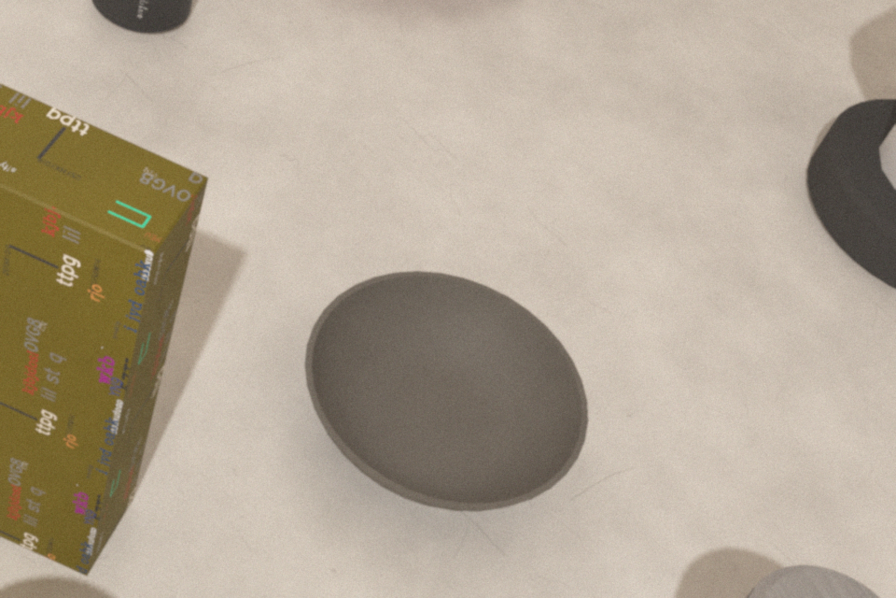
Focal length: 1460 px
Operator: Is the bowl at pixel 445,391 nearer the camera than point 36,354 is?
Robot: No
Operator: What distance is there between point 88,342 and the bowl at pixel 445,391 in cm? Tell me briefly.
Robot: Somewhere around 23.4 centimeters.
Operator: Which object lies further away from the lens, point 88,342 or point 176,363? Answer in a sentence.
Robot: It would be point 176,363.
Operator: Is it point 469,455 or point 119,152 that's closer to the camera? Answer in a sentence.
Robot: The nearer one is point 119,152.
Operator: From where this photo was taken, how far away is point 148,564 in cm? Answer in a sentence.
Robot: The camera is 57.1 centimeters from point 148,564.
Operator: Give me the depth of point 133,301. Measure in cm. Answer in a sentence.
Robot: The depth is 44.2 centimeters.
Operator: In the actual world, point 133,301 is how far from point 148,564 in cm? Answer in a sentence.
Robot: That's roughly 16.6 centimeters.
